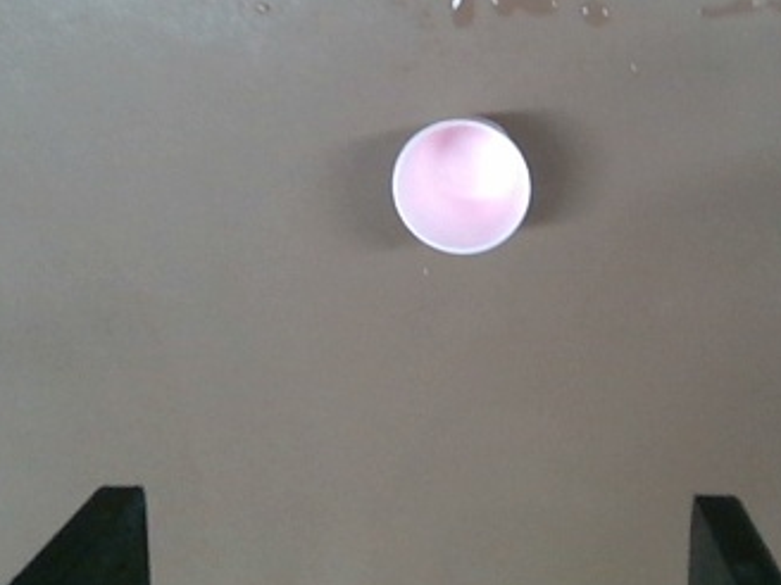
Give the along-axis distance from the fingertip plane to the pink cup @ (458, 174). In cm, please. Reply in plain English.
The approach-axis offset between the TCP and the pink cup @ (458, 174) is 44.2 cm.
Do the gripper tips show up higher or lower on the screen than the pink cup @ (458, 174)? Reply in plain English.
In the 2D image, the gripper tips appear lower than the pink cup @ (458, 174).
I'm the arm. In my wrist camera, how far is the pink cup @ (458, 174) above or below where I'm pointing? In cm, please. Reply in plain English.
On the wrist cam picture, the pink cup @ (458, 174) is away from where the fingers aim, vertically, by 3.9 cm up.
